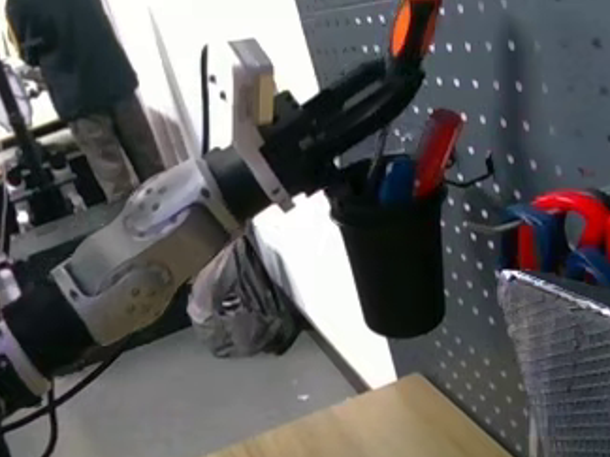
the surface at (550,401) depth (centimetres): 9.9
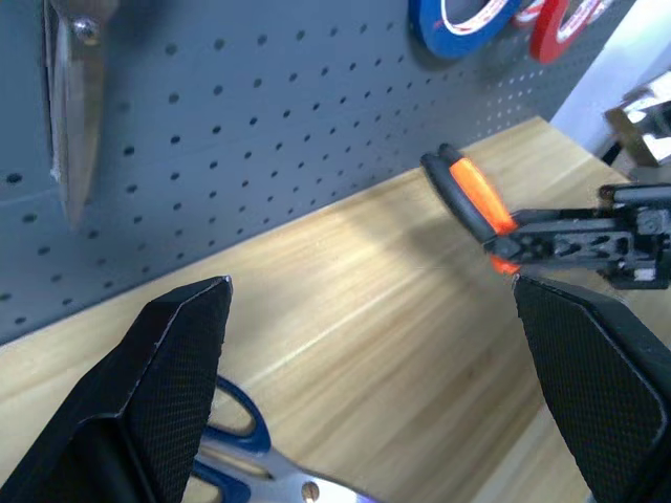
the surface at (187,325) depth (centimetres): 7.8
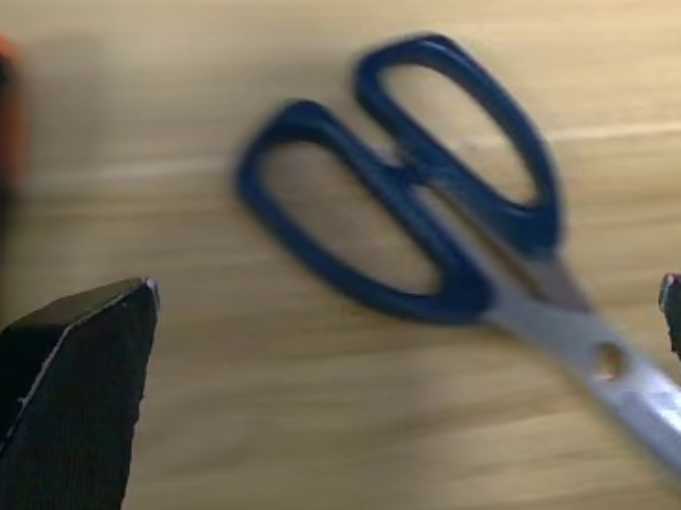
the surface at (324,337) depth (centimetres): 19.1
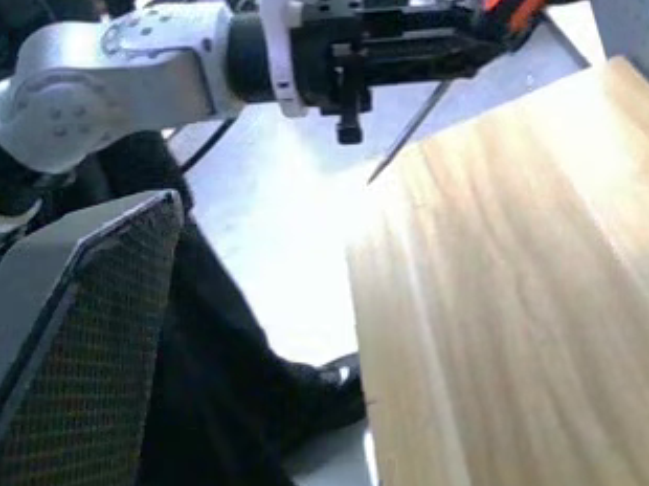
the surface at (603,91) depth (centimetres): 70.1
